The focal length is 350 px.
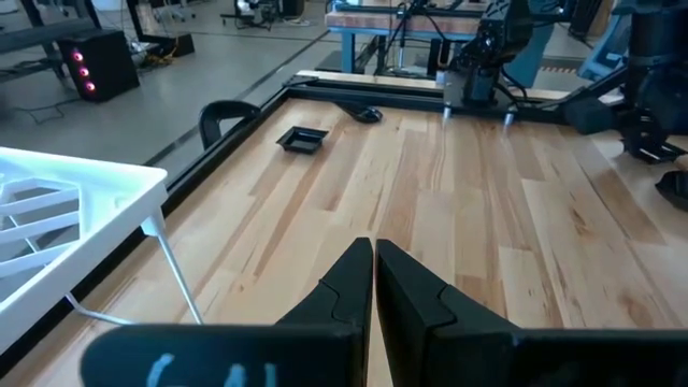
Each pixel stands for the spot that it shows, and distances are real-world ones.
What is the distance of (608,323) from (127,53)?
3949 millimetres

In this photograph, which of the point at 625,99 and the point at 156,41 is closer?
the point at 625,99

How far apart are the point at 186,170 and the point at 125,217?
305 mm

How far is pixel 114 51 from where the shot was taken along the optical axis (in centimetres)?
307.9

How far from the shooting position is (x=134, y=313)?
293 mm

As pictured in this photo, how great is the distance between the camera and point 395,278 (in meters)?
0.079

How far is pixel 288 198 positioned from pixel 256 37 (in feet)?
17.513

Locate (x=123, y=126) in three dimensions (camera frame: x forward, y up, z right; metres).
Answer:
(2.641, 0.536, -1.709)

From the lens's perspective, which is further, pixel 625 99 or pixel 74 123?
pixel 74 123

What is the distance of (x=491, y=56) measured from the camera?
0.570 metres

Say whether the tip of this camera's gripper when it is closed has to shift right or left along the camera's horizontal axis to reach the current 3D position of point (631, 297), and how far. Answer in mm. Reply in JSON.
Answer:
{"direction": "right", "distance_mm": 247}

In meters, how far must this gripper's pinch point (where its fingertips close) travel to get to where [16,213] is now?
0.201

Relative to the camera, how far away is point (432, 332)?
59mm

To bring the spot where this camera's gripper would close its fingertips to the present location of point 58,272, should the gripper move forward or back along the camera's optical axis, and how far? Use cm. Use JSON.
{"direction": "forward", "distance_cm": 2.3}

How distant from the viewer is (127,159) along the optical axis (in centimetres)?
222.9

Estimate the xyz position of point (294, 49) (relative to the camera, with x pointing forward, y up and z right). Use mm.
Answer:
(4487, 1893, -676)

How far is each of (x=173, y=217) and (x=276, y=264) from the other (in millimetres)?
148

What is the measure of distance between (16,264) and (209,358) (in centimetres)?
17.2

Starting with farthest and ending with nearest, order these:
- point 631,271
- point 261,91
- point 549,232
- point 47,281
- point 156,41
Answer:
point 156,41
point 261,91
point 549,232
point 631,271
point 47,281

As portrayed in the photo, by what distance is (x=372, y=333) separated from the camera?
0.280 m

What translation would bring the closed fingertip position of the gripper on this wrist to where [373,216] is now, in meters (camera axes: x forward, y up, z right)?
(0.293, -0.004, 0.021)

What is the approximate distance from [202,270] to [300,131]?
0.947 feet

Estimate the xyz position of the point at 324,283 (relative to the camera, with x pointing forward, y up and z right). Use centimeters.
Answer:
(7.3, -1.8, -0.5)

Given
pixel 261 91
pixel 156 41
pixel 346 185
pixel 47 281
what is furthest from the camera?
pixel 156 41

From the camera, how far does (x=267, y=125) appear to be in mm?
601

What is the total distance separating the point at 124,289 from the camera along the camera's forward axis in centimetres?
31.3
